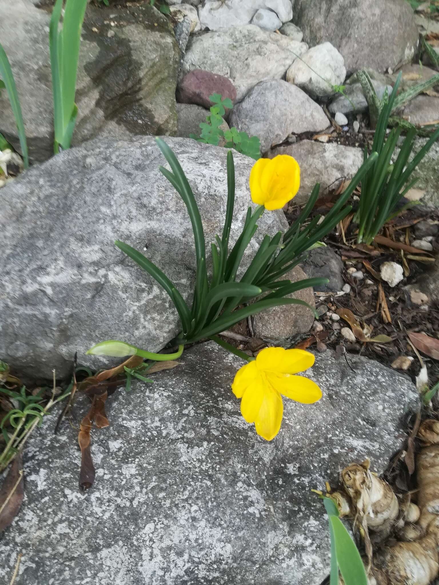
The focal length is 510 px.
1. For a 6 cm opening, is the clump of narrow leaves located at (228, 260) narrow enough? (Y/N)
N
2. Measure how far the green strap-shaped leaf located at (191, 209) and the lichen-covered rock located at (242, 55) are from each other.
around 34.2 cm
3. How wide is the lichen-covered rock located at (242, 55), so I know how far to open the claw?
around 12.5 cm
